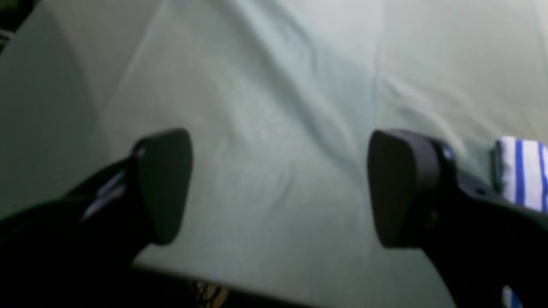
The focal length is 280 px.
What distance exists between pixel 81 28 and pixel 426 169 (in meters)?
0.326

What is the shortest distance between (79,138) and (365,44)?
1.004 ft

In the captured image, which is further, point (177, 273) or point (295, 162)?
point (295, 162)

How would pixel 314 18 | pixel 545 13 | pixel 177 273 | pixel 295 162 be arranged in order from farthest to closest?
1. pixel 545 13
2. pixel 314 18
3. pixel 295 162
4. pixel 177 273

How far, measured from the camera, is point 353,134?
276mm

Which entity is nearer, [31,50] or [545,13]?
[31,50]

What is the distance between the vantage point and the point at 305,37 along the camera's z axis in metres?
0.315

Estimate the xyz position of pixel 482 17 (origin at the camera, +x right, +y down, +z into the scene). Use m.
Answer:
(0.291, -0.191, 0.380)

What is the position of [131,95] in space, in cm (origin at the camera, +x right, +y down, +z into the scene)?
(-12.8, -5.3, 25.7)

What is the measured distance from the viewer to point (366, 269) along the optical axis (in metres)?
0.228

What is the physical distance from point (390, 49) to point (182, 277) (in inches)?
12.71

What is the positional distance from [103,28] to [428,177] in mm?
319

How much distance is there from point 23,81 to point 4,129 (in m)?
0.046

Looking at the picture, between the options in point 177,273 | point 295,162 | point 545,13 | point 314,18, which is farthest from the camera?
point 545,13

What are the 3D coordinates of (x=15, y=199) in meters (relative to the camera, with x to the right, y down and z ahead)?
(-0.194, 0.034, 0.210)

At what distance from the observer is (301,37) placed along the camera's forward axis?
31.4cm

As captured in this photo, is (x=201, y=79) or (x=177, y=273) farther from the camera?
(x=201, y=79)

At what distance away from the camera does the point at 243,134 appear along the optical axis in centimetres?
25.9

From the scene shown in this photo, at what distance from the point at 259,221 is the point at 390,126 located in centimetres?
16.8

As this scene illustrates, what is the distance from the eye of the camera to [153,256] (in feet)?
0.686

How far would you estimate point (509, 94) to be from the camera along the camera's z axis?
0.333 metres

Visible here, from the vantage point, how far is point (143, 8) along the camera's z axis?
0.965 feet

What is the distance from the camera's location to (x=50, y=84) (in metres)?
0.248
